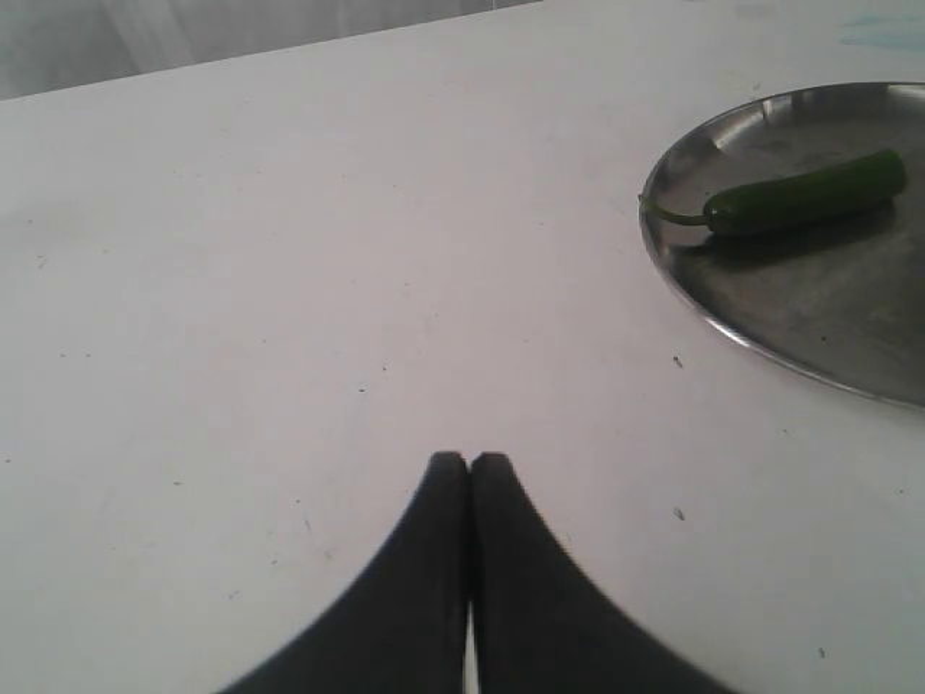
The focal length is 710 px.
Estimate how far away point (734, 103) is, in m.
0.456
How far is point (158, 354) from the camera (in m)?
0.358
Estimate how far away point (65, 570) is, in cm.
26.9
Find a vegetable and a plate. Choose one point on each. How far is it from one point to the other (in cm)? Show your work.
Vegetable: pixel (810, 194), depth ≈ 34.4 cm
Plate: pixel (824, 311), depth ≈ 30.8 cm
Gap across the image ≈ 5.7 cm
Depth gap = 34.4 - 30.8 = 3.6 cm
Total distance = √(gap across the image² + depth gap²) = √(5.7² + 3.6²) = 6.7 cm
